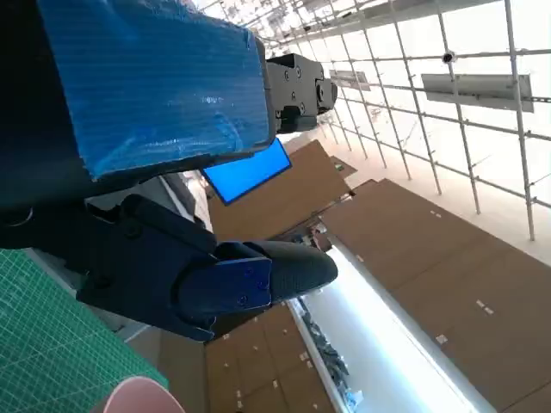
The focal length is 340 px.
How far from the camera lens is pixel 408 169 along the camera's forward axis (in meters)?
4.196

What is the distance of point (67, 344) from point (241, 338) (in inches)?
96.53

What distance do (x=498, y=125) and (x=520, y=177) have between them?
0.494m

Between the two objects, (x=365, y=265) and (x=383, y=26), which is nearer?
(x=365, y=265)

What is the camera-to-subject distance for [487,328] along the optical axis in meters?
1.899

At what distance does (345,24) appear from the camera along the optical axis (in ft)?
12.997

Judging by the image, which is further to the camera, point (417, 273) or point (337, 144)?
point (337, 144)

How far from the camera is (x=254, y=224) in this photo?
4.234 meters

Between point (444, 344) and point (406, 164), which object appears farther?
point (406, 164)

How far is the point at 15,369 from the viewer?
33.9 cm

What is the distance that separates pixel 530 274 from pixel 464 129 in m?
1.633

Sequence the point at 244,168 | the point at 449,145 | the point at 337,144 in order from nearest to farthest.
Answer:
the point at 244,168 → the point at 449,145 → the point at 337,144

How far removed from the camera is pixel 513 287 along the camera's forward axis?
2042mm

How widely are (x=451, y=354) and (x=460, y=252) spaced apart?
33.60 inches

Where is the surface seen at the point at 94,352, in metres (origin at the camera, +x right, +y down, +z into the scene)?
(-0.250, 0.200, 0.464)

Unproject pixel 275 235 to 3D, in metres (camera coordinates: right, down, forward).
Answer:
(0.018, 0.324, 4.097)

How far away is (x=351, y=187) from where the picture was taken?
4437mm

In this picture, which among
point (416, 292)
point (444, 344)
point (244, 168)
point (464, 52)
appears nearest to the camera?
point (244, 168)

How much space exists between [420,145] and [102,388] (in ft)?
13.411

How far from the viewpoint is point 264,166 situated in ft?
4.845

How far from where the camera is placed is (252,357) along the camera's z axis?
8.176ft

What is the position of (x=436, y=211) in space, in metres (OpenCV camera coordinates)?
(1.430, 0.023, 2.959)

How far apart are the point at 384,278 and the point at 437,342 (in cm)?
66.5
